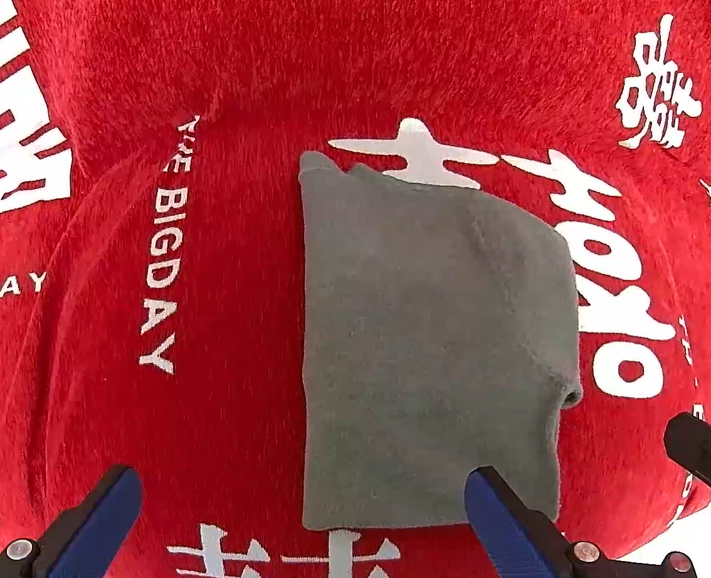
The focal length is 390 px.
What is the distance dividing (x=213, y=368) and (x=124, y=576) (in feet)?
0.785

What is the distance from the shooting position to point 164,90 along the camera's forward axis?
12.76 inches

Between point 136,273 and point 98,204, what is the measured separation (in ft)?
0.408

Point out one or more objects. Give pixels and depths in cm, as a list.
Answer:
- red printed cloth [235, 53]: 30.7 cm
- small grey knitted garment [429, 336]: 28.0 cm

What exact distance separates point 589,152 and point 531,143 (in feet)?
0.353

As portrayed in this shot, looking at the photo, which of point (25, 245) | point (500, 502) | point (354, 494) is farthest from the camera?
point (25, 245)

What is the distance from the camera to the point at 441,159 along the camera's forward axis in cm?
40.3

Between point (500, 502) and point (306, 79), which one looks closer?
point (500, 502)

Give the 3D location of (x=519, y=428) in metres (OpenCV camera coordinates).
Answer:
(0.128, 0.099, 0.261)

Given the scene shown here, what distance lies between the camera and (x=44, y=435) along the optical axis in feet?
0.905

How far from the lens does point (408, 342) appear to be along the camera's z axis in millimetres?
278

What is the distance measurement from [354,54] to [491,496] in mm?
380

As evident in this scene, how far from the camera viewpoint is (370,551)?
0.267 metres

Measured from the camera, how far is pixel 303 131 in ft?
1.326

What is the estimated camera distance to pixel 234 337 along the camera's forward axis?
0.310 metres

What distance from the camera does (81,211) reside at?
0.360 m

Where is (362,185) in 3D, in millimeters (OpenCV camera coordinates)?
(8, -92, 335)

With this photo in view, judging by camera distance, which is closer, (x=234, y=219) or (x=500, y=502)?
(x=500, y=502)
